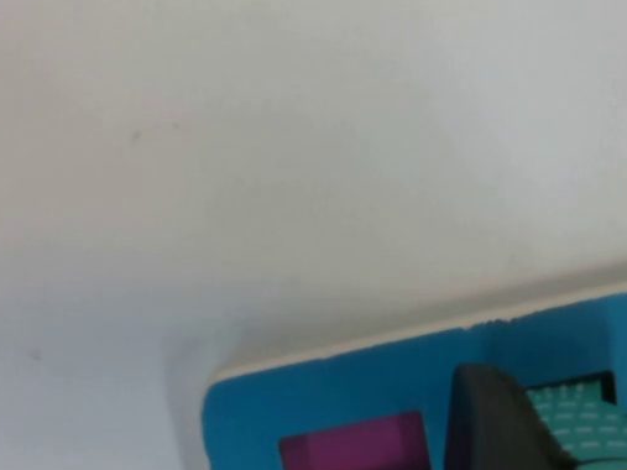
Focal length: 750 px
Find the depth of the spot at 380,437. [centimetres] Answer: 11.9 cm
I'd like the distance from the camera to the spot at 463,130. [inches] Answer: 4.5 in
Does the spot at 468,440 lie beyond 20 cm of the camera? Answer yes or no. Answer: no
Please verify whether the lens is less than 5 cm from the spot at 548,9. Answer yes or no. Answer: no
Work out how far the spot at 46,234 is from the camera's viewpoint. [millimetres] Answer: 115 mm
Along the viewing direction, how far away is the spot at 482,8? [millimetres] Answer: 111 mm
